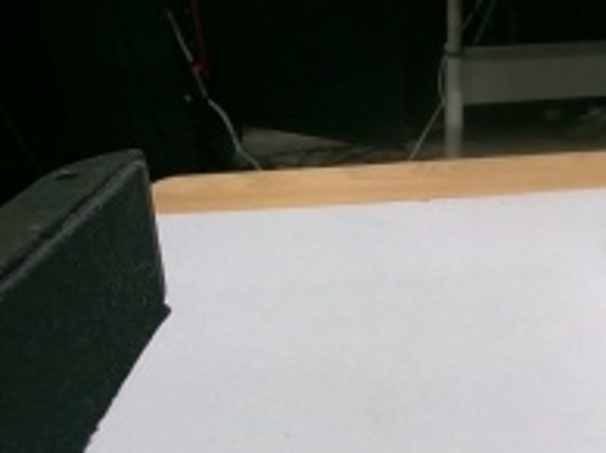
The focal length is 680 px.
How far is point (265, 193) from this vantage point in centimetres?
49.9

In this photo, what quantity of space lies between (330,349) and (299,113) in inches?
70.29

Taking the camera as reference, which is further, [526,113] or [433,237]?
[526,113]

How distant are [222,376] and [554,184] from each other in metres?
0.277

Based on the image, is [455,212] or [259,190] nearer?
[455,212]

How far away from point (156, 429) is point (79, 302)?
0.212m

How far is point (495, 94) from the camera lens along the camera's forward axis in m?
1.842

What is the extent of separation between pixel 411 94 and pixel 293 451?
1.800 metres

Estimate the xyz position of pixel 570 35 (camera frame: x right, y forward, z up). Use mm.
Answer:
(820, 1963, 590)

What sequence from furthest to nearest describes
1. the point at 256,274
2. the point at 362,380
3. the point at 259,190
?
the point at 259,190
the point at 256,274
the point at 362,380

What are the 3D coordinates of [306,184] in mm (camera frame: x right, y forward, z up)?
(4, 506, 31)

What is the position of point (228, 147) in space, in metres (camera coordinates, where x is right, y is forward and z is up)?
(-0.209, 2.034, 0.233)

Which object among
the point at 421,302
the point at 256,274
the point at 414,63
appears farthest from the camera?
the point at 414,63

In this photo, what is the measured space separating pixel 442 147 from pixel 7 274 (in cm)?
197.2

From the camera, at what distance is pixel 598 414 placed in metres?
0.250

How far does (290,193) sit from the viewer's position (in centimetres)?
49.4

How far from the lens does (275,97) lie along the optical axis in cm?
204.2

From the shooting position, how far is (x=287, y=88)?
201.5 centimetres

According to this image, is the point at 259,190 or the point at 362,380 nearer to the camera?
the point at 362,380

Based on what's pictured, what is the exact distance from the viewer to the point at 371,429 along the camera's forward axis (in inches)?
10.32

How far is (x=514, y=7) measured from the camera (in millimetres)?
1951

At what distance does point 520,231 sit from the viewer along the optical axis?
37.7 cm

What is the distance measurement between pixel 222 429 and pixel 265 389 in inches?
1.00
